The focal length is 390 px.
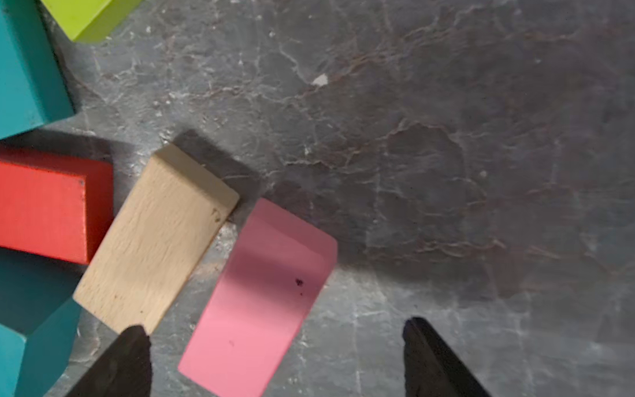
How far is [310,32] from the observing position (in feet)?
0.359

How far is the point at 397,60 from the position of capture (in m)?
0.111

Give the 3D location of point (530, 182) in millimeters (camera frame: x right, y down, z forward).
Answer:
(61, -5, 121)

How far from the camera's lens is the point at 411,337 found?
3.94 inches

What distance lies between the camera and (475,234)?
12.7cm

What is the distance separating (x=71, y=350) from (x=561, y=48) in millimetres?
195

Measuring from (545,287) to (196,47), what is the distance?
0.416ft

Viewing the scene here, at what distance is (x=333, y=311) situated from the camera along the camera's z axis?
0.140 metres

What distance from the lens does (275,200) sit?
0.128m

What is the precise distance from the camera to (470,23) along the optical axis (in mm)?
107

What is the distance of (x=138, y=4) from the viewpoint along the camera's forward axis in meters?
0.109

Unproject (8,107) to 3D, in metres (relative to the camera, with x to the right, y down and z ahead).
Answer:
(-0.096, -0.026, 0.108)

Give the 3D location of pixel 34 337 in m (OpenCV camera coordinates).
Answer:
(-0.092, 0.041, 0.123)

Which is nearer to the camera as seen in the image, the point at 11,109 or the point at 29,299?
the point at 11,109

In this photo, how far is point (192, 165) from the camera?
12.0cm

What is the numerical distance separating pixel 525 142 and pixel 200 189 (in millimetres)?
95

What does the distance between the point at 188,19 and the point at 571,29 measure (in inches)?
4.22

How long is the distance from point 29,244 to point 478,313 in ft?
0.486

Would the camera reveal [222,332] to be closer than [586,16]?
No

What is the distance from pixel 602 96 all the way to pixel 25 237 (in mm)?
179
